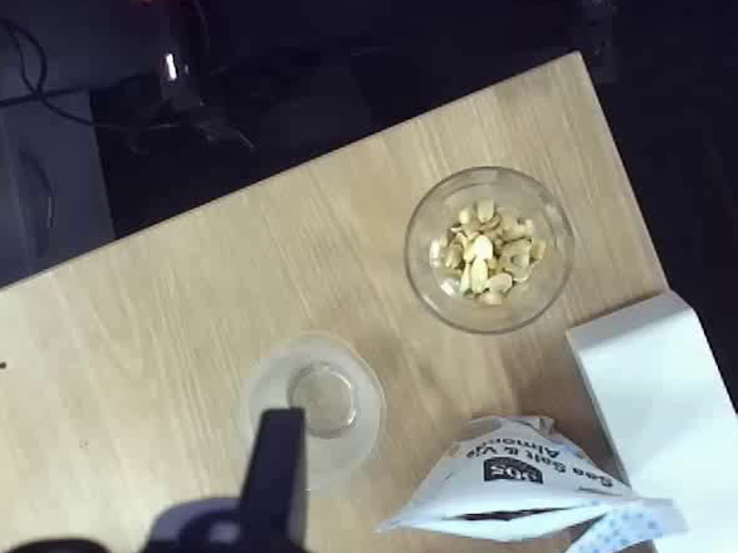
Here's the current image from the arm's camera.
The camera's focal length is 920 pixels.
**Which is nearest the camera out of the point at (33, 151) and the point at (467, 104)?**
the point at (467, 104)

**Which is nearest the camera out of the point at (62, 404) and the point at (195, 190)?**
the point at (62, 404)

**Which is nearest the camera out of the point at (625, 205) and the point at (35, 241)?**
the point at (625, 205)

